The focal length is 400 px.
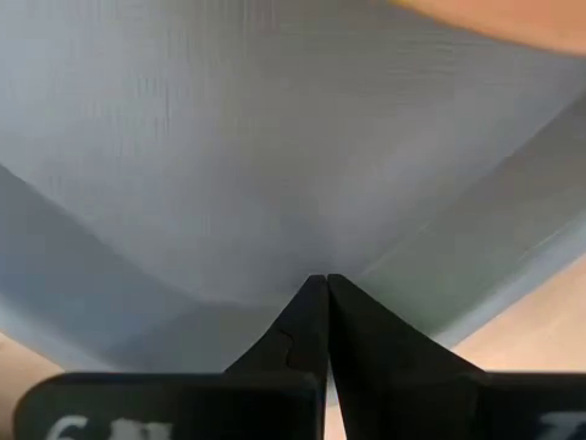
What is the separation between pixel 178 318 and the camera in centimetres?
11.6

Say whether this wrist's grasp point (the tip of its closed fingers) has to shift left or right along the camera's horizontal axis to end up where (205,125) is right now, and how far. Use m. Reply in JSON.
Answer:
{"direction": "left", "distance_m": 0.029}

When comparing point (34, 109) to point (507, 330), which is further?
point (507, 330)

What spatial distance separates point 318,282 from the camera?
9.7cm

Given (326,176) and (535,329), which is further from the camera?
(535,329)

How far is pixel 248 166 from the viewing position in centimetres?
10.3

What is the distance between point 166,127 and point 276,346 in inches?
2.41

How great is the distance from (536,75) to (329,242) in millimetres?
69

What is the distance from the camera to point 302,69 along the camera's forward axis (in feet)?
0.313

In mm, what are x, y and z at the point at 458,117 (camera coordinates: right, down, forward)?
(43, -27, 104)

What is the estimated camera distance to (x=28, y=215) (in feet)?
0.329

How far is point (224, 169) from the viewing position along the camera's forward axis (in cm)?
10.3

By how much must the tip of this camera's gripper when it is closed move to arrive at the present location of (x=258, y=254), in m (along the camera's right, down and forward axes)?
(-0.017, -0.010, 0.004)

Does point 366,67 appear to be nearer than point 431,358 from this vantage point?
No

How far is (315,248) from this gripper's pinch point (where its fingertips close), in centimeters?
1.3

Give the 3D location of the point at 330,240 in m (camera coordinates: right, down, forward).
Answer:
(0.011, 0.006, 0.114)

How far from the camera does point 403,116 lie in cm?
10.3

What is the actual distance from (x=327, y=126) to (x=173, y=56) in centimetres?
4.0

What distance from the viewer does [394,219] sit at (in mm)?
114

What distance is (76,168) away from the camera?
0.098 meters

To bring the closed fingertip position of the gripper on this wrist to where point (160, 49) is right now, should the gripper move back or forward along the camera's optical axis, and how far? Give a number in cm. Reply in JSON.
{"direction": "back", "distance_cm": 1.9}

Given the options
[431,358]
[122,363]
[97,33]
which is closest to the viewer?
[431,358]

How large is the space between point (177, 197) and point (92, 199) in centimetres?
2.2

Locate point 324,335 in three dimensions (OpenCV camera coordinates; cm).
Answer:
(0.6, 2.1, 7.1)

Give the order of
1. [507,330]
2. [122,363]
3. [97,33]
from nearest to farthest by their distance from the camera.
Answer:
1. [97,33]
2. [122,363]
3. [507,330]

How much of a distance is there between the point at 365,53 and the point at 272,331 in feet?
0.224

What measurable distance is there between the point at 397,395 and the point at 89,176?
88 mm
